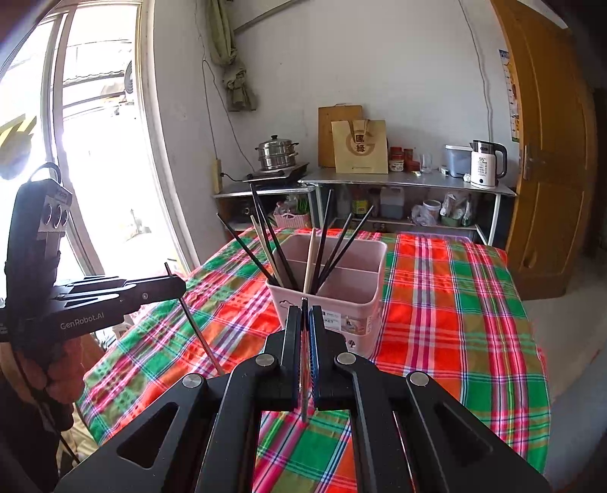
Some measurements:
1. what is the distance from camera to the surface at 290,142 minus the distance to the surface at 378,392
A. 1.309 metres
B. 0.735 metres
A
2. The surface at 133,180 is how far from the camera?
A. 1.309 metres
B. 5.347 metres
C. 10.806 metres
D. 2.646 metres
D
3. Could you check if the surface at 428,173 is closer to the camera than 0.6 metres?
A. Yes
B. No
B
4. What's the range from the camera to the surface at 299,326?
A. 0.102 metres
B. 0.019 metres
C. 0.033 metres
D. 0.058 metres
A
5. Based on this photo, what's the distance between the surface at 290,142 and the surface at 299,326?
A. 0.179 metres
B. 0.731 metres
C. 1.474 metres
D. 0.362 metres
C
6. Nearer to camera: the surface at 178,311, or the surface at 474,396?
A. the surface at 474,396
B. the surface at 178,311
A
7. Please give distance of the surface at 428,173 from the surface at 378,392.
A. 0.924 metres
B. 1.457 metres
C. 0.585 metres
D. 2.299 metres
B
